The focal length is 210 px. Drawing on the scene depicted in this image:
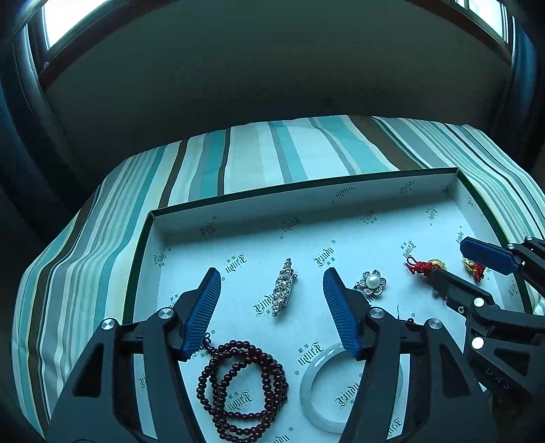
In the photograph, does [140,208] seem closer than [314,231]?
No

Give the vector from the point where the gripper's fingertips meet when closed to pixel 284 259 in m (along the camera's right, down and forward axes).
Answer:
(0.010, -0.004, 0.034)

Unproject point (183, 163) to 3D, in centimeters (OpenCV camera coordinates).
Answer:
(-14.1, -9.2, 30.3)

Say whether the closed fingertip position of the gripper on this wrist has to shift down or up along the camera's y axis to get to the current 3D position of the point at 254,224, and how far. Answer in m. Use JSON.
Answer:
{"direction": "up", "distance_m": 0.032}

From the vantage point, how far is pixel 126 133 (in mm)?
491

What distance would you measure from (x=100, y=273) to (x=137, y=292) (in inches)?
3.83

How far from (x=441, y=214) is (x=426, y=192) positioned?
0.096ft

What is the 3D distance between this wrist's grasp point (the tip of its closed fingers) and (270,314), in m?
0.032

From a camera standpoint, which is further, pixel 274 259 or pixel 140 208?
pixel 140 208

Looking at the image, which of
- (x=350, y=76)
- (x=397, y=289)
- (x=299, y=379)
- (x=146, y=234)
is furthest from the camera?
(x=350, y=76)

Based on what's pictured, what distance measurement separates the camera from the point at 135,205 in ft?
0.847

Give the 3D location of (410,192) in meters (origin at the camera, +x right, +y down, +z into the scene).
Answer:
(0.140, -0.029, 0.179)

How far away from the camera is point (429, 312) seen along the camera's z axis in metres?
0.118

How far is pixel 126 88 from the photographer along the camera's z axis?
0.387m

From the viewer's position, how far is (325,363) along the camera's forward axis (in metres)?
0.111

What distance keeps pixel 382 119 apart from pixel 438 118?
53.2 cm

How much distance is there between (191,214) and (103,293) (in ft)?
0.444

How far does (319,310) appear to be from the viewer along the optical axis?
13.6 cm

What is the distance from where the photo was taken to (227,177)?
0.240 m

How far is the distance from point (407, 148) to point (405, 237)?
20.0 cm

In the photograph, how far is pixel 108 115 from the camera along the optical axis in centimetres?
42.6

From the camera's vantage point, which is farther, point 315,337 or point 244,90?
point 244,90

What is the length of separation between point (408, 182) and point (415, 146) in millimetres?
172

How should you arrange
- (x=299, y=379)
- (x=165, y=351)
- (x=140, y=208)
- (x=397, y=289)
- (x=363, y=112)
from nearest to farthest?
(x=165, y=351) → (x=299, y=379) → (x=397, y=289) → (x=140, y=208) → (x=363, y=112)

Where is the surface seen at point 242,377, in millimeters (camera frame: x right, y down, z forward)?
(-20, 105, 111)

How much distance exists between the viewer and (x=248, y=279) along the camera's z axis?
15.7 cm

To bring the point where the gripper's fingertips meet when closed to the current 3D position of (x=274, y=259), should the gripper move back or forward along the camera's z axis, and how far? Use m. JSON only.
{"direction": "forward", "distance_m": 0.035}
